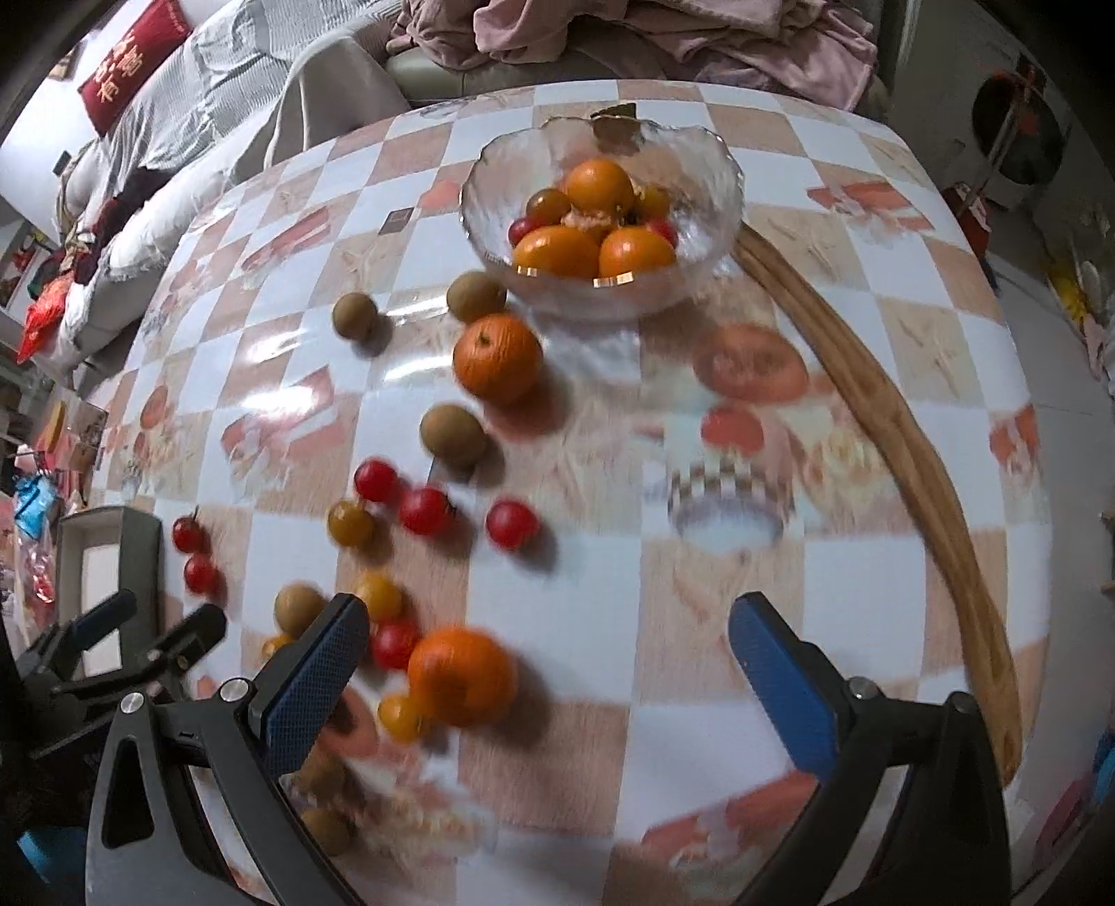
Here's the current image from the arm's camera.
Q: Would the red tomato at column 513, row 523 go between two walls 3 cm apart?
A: yes
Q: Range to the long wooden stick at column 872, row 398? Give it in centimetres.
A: 14.2
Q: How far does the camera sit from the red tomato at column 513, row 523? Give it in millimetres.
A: 152
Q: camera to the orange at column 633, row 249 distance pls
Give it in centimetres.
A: 15.2
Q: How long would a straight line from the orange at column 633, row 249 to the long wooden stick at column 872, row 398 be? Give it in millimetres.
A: 119
